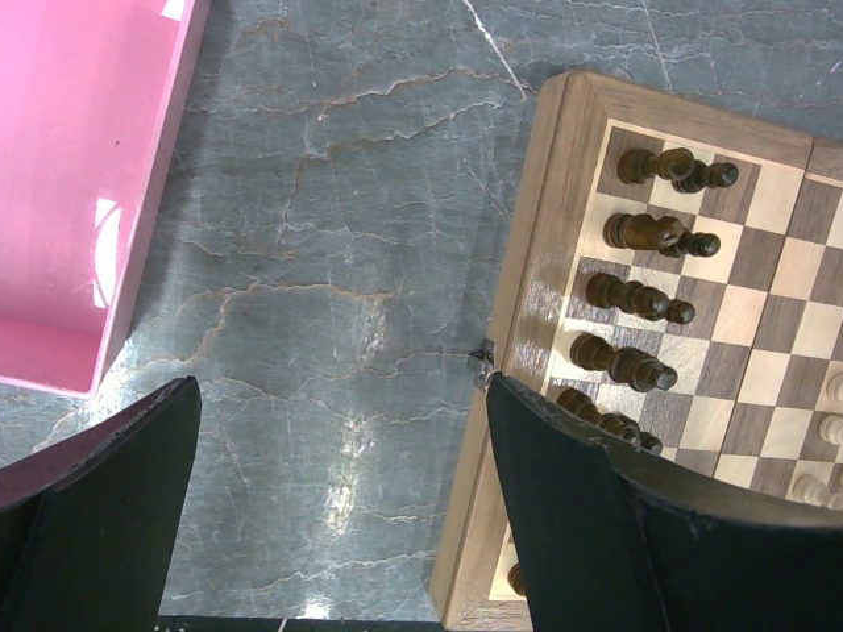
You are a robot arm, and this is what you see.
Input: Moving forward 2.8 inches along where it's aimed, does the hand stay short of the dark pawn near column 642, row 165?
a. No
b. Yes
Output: b
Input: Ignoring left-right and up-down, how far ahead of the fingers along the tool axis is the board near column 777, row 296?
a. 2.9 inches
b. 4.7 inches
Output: b
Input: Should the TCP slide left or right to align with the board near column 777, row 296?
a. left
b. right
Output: b
